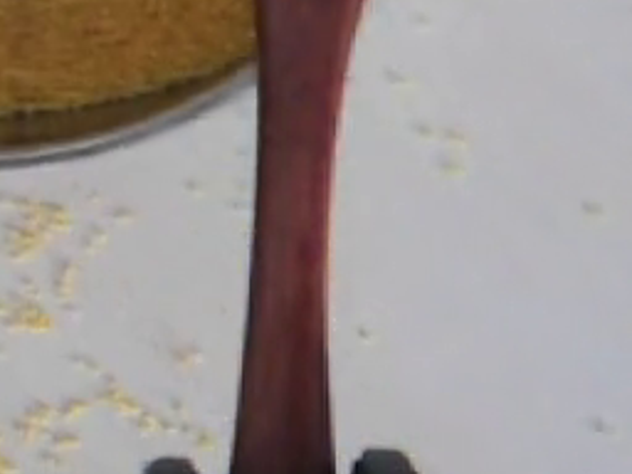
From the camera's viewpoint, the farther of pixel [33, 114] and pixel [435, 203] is pixel [435, 203].
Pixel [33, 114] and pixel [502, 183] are 8 cm apart.
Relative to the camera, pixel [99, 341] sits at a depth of 22 cm.
